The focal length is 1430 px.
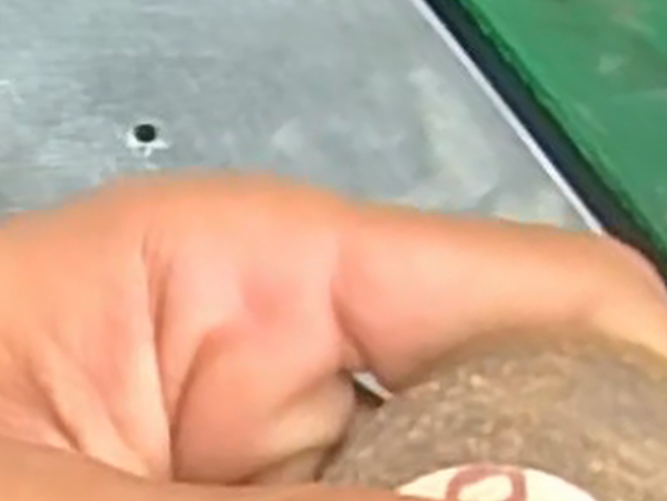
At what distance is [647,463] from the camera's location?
0.133 meters

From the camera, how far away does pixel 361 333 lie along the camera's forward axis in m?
0.155

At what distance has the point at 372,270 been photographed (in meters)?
0.153

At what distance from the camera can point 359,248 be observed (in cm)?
15.4

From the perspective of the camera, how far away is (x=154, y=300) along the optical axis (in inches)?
6.12

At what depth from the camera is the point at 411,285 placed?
0.152 m

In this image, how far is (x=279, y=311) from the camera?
0.153 meters

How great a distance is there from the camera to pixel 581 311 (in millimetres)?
148
